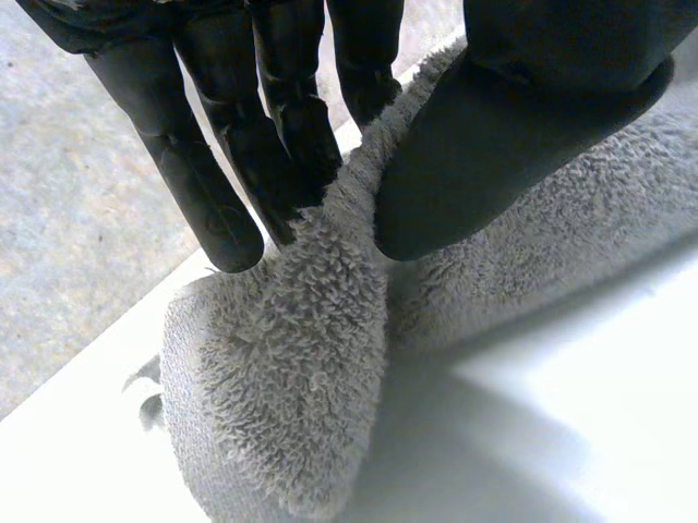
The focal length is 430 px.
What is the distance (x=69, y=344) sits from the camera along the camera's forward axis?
58.1 centimetres

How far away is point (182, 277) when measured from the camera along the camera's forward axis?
0.595 m

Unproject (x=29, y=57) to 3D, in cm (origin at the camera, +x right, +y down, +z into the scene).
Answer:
(-39.4, -25.7, 52.3)

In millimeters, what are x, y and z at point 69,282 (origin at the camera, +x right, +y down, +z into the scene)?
(-378, 24, 572)

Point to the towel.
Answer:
(295, 369)

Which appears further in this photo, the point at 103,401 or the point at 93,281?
the point at 93,281

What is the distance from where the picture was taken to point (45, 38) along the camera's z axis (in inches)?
20.86

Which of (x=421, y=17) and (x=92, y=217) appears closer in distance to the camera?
(x=92, y=217)

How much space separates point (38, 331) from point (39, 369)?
5.2cm

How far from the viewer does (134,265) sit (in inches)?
24.09

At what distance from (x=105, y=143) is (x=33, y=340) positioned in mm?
279

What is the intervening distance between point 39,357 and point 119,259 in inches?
6.37

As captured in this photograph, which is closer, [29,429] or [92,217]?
[29,429]

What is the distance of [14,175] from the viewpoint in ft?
1.734

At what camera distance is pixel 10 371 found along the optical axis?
0.549 meters

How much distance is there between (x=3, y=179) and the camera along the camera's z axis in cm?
52.3

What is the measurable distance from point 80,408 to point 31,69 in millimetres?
416

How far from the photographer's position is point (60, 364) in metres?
0.577
